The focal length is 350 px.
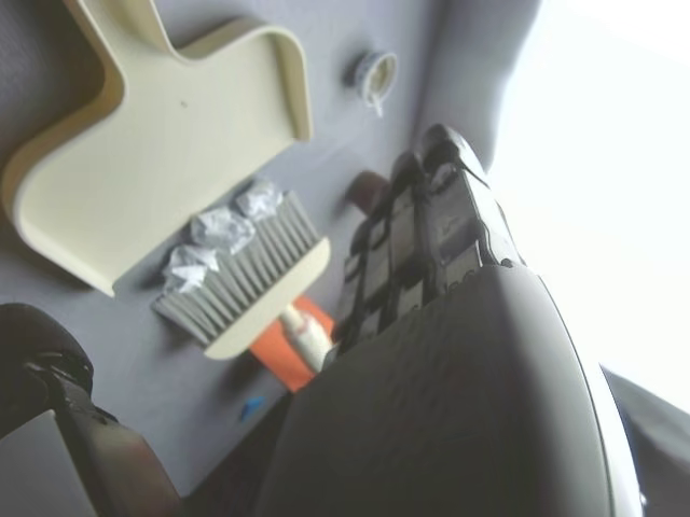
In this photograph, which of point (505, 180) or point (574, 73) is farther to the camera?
point (505, 180)

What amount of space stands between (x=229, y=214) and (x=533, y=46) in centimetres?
30.1

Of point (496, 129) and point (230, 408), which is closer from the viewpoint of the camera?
point (496, 129)

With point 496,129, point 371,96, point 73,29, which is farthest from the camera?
point 496,129

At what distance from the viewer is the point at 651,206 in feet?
1.259

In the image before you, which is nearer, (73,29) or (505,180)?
(73,29)

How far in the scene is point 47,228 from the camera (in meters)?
0.178

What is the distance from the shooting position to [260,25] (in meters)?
0.191

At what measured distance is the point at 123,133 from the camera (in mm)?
179

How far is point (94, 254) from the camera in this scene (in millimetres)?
209

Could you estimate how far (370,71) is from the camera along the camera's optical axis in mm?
281

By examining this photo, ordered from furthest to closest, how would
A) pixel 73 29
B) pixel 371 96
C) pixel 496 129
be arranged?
pixel 496 129 → pixel 371 96 → pixel 73 29

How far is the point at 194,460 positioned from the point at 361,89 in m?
0.663

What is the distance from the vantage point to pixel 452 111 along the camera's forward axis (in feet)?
1.370

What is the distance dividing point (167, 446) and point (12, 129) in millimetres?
487

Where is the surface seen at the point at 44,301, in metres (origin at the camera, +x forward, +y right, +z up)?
(0.208, -0.193, -0.015)

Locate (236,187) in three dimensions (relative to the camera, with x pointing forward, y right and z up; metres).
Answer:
(0.272, -0.101, 0.067)

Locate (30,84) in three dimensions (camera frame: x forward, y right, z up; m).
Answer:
(0.138, -0.137, 0.077)

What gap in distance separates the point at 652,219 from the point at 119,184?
49.7cm

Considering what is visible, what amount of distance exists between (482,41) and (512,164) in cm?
15.1

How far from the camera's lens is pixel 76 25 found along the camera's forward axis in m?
0.137

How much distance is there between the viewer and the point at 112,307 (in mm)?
254

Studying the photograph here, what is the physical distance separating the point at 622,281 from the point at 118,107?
55.3 centimetres
